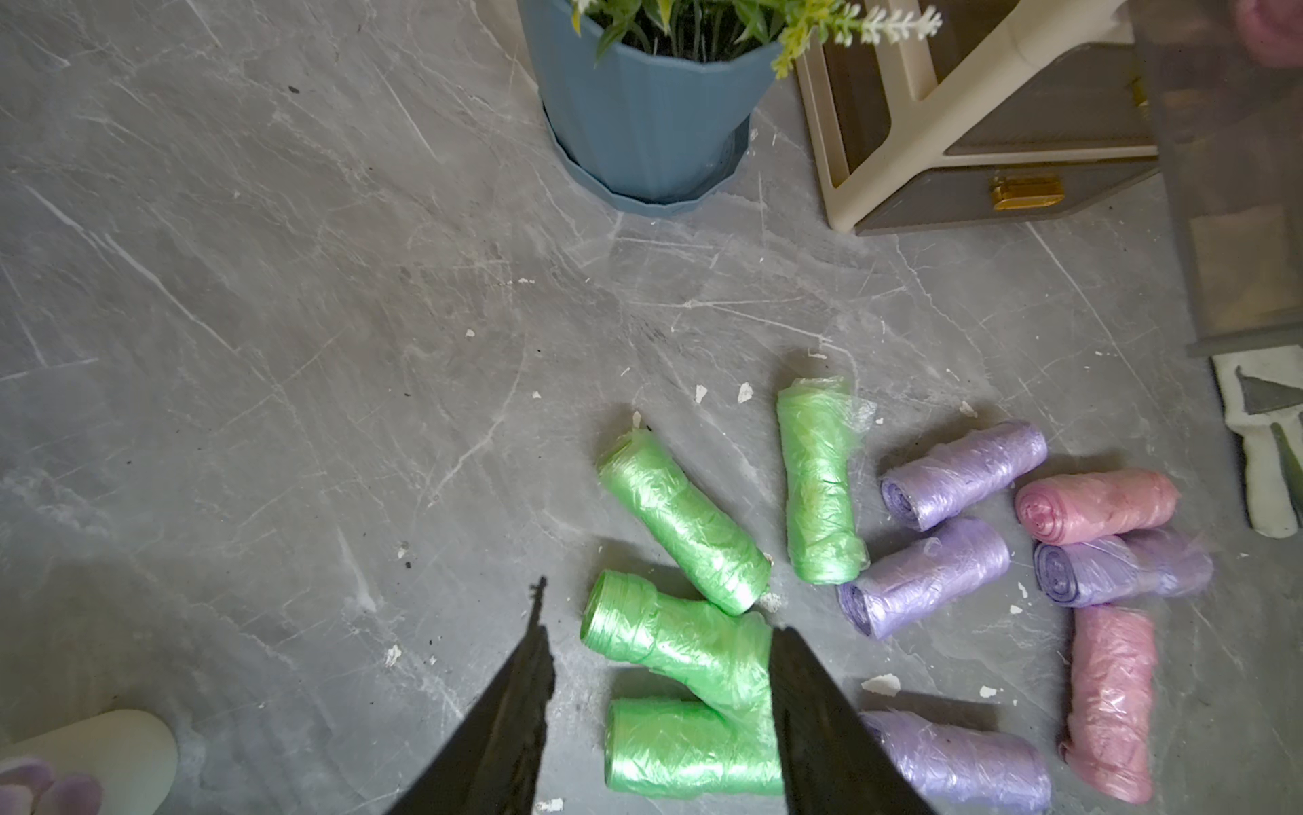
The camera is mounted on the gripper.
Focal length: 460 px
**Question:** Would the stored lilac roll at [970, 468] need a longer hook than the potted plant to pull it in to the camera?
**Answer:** yes

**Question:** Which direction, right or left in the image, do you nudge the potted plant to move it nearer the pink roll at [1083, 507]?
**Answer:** right

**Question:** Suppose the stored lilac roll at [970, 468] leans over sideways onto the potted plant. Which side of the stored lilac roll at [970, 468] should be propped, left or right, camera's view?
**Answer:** left

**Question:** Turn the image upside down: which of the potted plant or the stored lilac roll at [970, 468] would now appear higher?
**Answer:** the stored lilac roll

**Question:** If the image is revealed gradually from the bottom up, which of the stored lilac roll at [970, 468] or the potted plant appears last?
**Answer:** the potted plant

